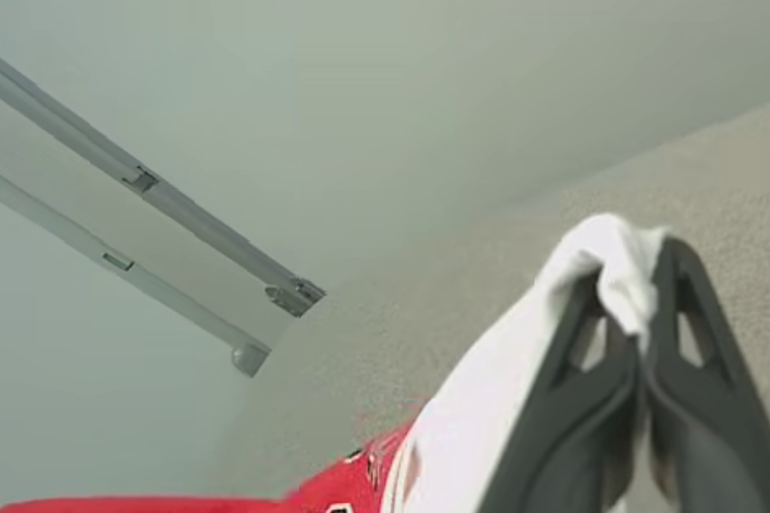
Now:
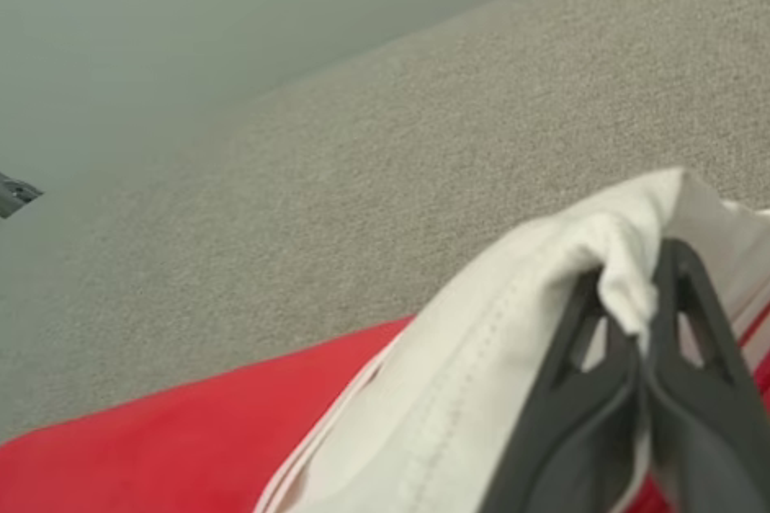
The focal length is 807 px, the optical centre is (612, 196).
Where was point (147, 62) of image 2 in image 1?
[416, 177]
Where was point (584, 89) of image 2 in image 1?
out of view
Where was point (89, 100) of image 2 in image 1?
[365, 209]
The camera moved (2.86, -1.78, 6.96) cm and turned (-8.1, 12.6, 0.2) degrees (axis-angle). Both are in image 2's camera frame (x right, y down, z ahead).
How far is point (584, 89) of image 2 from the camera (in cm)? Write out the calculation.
In image 1: out of view, so can't triangulate
Depth by eye: about 31.2 cm
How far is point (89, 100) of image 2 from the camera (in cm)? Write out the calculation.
In image 1: (365, 209)
Lens distortion: too large to triangulate
Depth by eye: about 82.8 cm
